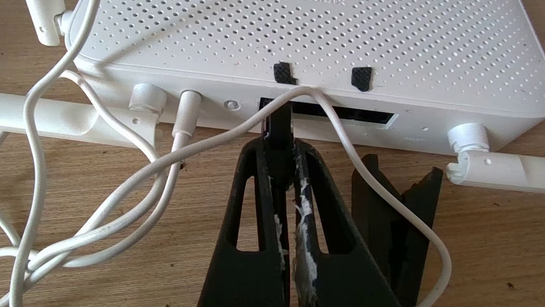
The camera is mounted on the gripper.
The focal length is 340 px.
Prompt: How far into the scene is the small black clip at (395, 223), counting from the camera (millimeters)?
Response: I'd say 139 mm.

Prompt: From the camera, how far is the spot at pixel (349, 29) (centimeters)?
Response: I'd estimate 16.0 cm.

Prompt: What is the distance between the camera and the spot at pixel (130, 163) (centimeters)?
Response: Close to 15.5 cm.

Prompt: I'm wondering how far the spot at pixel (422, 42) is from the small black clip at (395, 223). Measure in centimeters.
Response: That's roughly 8.6 cm.

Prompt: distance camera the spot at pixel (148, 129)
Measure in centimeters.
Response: 13.9 cm from the camera.

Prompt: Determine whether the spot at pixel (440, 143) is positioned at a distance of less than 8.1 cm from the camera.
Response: no

